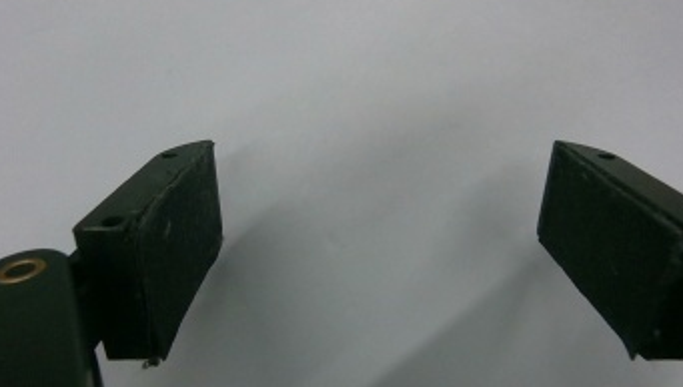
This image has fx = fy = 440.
Which one is deeper in the image, pixel (327, 259) or pixel (385, 69)?
(a) pixel (327, 259)
(b) pixel (385, 69)
Answer: b
How far off is pixel (119, 211) from whoever took this picture?
(a) 2.6 inches
(b) 9.2 inches
(c) 4.9 inches
(d) 1.4 inches
Answer: a
Is pixel (515, 121) out past 3.3 inches from the camera?
(a) Yes
(b) No
Answer: a
Tell me if pixel (181, 185) is nearer to the camera than 1 inch.
(a) No
(b) Yes
Answer: a
Does pixel (611, 275) sit beyond the 4.7 inches mark from the camera?
(a) No
(b) Yes
Answer: a
the depth at pixel (355, 313)?
(a) 2.0 inches
(b) 4.2 inches
(c) 1.0 inches
(d) 0.5 inches
Answer: b
Determine the distance from pixel (355, 313) to pixel (385, 69).
(a) 2.9 inches
(b) 0.7 inches
(c) 1.4 inches
(d) 5.6 inches
Answer: a
